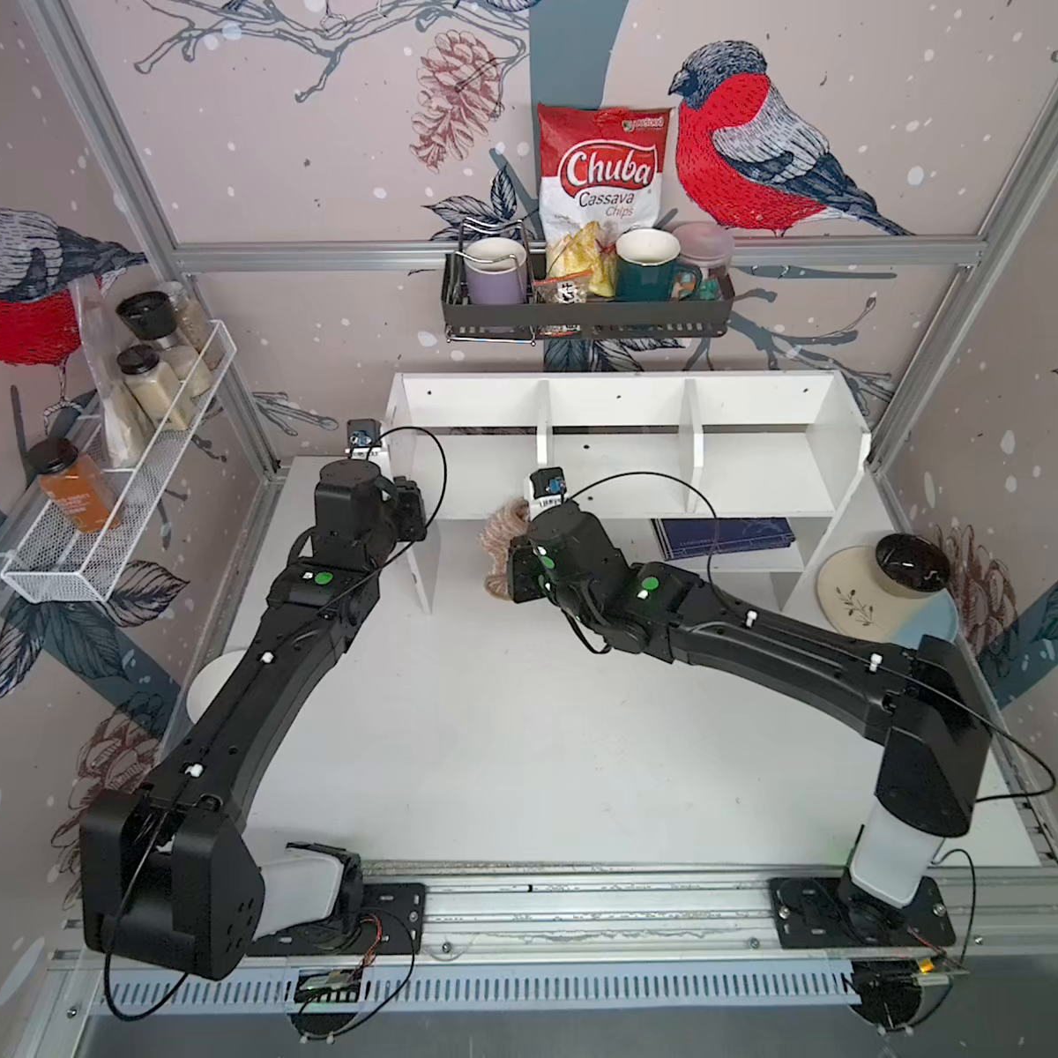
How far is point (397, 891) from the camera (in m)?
0.757
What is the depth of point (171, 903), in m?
0.399
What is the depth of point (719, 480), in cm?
86.1
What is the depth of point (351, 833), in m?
0.808
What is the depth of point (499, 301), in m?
0.847
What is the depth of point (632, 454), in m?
0.896
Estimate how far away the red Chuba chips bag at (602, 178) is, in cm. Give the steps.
Real size ≈ 16.7 cm
Edges: (540, 178), (664, 178)
Size in the image = 664 - 540 = 124 px
Focal length ≈ 640 px
Distance = focal length × real size / size in the image = 640 × 16.7 / 124 = 86.2 cm
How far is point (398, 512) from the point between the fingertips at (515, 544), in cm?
16.1
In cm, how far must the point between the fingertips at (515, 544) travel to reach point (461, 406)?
20.6
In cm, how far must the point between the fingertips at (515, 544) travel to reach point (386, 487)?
23.1
